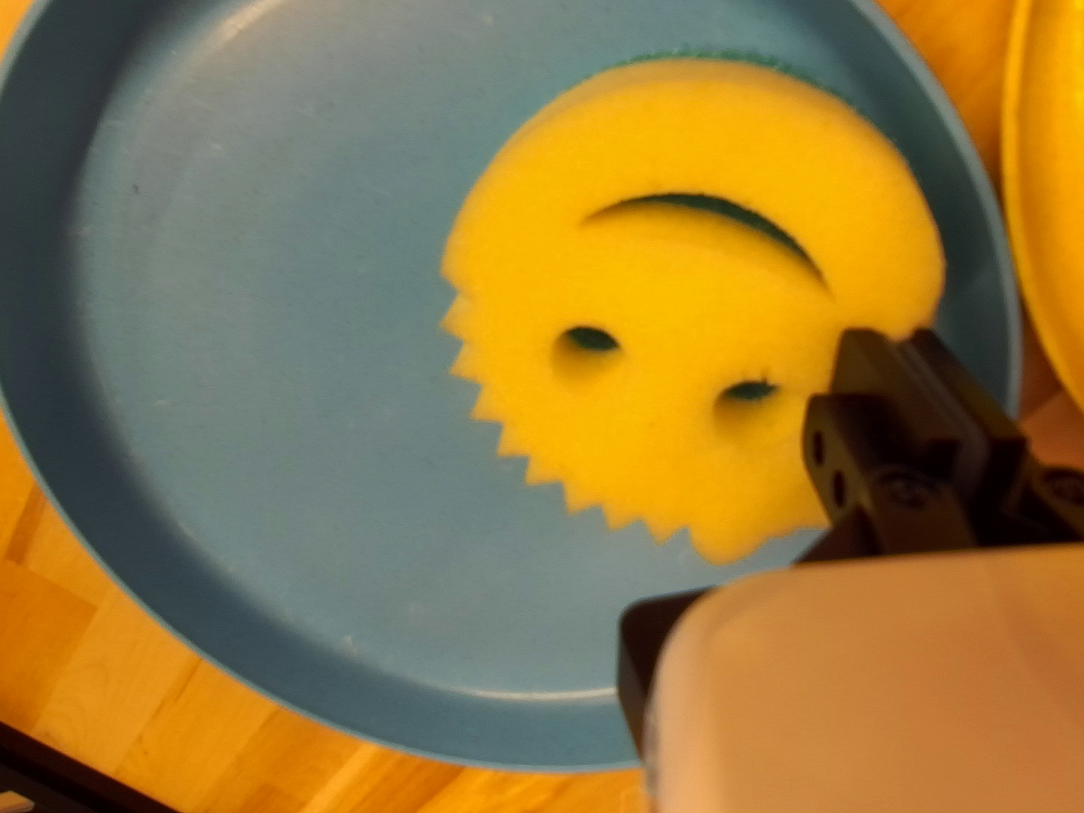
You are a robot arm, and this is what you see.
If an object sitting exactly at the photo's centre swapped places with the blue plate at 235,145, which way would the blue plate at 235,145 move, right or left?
Right
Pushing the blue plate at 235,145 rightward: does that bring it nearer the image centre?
Yes
